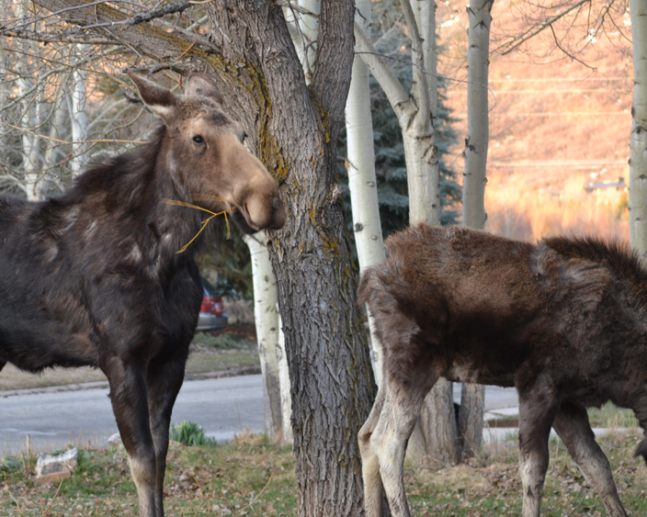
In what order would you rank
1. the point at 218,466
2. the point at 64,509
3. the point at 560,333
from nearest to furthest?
1. the point at 560,333
2. the point at 64,509
3. the point at 218,466

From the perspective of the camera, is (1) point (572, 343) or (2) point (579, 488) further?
(2) point (579, 488)

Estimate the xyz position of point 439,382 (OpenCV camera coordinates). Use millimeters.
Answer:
(1191, 1271, 19696)

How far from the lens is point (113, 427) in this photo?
94.8 feet

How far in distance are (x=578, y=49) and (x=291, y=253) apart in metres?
17.2

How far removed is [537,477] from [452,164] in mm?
50161

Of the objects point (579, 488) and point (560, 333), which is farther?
point (579, 488)

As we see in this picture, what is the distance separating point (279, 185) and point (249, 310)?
4942 cm

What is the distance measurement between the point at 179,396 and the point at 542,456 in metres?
26.2

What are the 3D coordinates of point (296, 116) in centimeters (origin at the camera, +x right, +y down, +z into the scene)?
(-19, -100, 1347)

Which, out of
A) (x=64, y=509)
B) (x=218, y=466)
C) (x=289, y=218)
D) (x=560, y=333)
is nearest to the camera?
(x=560, y=333)

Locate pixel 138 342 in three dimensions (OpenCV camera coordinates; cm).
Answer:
(-111, 50, 1158)

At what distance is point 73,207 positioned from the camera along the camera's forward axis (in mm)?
12855

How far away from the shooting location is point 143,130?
103ft

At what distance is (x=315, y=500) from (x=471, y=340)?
8.74 feet

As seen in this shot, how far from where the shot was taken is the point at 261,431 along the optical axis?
29.0 m

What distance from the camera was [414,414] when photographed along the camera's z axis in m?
11.7

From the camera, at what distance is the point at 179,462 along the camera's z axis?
21.0 m

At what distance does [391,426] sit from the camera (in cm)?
1178

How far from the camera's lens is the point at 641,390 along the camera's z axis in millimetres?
12022

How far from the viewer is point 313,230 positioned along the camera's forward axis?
13.5 meters

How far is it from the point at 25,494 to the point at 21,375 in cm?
2435

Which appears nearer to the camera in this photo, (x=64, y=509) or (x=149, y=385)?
(x=149, y=385)
